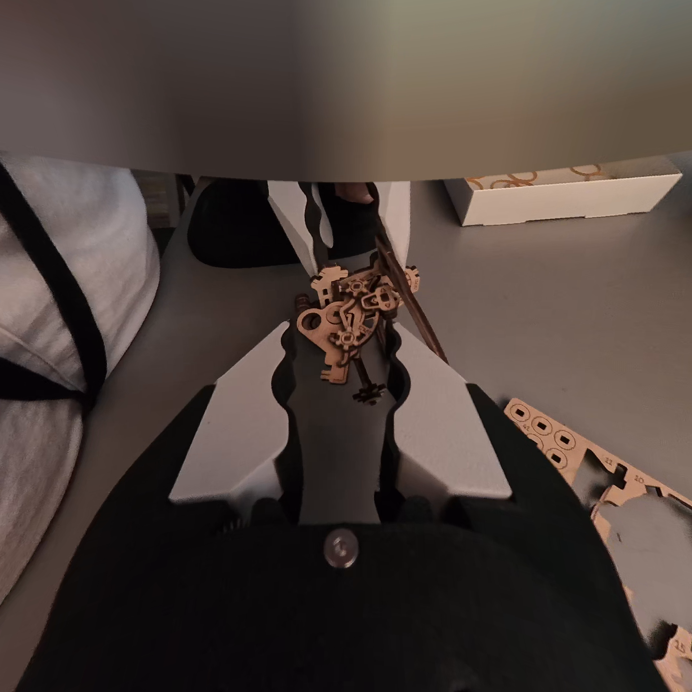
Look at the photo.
From the camera, how far is the thin flat wooden strip at 420,316 (m)? Digits only.
Answer: 0.133
Depth-wise, which is further back, the model at 346,322 or the white box at 561,198?
Answer: white box
What's the distance to point 174,407 from the camera position (m)? Digits only.
Answer: 0.184
Estimate the camera's range to point 156,308. Use m. Digits only.
Answer: 0.229
